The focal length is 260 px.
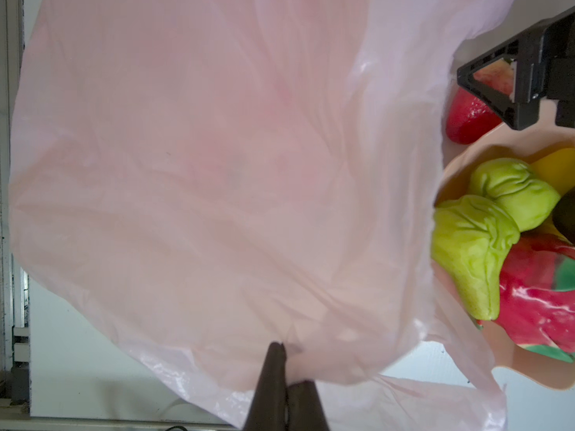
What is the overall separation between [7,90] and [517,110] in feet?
1.64

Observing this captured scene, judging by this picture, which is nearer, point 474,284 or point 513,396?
point 474,284

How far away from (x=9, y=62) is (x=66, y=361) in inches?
12.64

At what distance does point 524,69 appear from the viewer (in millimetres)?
184

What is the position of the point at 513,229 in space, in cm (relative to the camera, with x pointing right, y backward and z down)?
(17.5, -20.2, 1.0)

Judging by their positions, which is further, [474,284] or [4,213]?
[4,213]

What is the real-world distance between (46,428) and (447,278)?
17.99 inches

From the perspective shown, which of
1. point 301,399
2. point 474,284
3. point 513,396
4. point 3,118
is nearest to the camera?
point 301,399

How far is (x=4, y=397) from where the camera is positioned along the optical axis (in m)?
0.32

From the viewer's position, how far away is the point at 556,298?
0.679 ft

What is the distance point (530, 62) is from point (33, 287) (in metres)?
0.49

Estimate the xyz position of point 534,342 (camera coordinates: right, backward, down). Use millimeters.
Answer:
(212, -226, 102)

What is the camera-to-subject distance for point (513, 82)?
203mm

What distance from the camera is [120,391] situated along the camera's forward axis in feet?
1.03

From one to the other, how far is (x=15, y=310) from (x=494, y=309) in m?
0.50

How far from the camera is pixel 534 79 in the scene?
0.18 m

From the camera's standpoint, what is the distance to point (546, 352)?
22.8 cm

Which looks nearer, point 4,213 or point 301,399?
point 301,399

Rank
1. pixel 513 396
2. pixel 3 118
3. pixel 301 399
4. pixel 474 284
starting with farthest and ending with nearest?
1. pixel 513 396
2. pixel 3 118
3. pixel 474 284
4. pixel 301 399

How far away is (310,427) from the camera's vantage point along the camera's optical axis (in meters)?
0.06

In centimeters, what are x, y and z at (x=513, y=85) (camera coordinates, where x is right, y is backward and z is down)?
(17.8, -20.5, -9.6)

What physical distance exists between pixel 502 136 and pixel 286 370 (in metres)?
0.28

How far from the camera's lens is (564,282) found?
20.1cm
